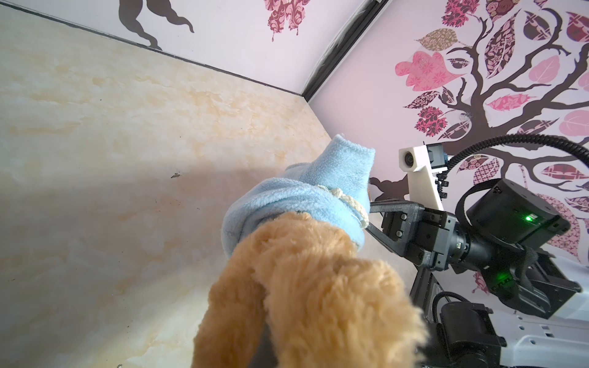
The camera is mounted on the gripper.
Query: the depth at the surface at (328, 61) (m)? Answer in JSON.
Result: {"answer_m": 0.816}
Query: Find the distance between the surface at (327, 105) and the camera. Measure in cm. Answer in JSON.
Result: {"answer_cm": 85.8}
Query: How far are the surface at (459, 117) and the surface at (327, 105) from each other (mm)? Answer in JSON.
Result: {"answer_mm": 448}
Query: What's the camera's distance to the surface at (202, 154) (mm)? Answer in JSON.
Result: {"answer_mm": 366}
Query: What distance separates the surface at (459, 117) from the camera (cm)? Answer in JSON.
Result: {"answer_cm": 59.6}
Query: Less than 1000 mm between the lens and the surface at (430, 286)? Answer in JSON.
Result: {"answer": true}
